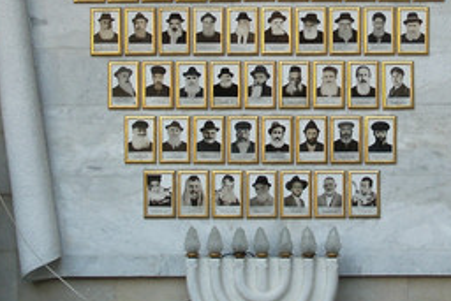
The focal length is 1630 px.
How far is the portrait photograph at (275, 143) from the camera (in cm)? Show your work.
Edges: (278, 116), (277, 163)
True span ≈ 30.6 cm
Span in pixels = √((278 − 277)² + (163 − 116)²) = 47 px
Depth = focal length × true span / span in pixels = 1630 × 30.6 / 47 = 1061.2 cm
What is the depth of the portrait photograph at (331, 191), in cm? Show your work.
Edges: (329, 171), (329, 218)
True span ≈ 30.6 cm
Span in pixels = 218 − 171 = 47 px
Depth = focal length × true span / span in pixels = 1630 × 30.6 / 47 = 1061.2 cm
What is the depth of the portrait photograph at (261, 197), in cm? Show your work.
Edges: (261, 171), (261, 218)
True span ≈ 30.6 cm
Span in pixels = 218 − 171 = 47 px
Depth = focal length × true span / span in pixels = 1630 × 30.6 / 47 = 1061.2 cm
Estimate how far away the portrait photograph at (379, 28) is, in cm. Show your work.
Edges: (379, 7), (379, 54)
True span ≈ 31.5 cm
Span in pixels = 54 − 7 = 47 px
Depth = focal length × true span / span in pixels = 1630 × 31.5 / 47 = 1092.4 cm
